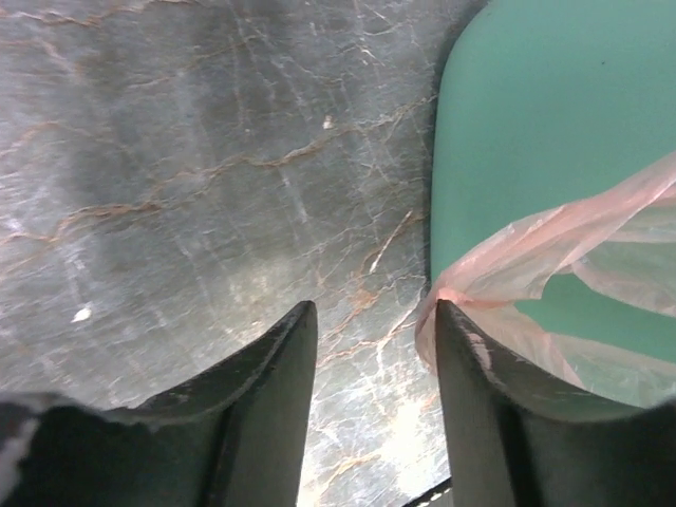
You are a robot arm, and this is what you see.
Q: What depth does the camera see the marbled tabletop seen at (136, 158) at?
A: 14.8 cm
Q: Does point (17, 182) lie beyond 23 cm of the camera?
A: no
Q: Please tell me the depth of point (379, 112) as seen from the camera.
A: 18.4 cm
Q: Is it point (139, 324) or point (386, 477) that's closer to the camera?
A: point (139, 324)
